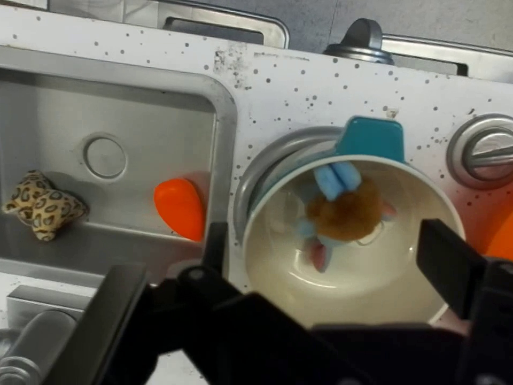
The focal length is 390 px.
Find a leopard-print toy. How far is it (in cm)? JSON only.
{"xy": [48, 207], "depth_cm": 34.3}
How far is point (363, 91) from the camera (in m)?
0.26
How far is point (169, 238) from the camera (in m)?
0.37
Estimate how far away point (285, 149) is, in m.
0.27
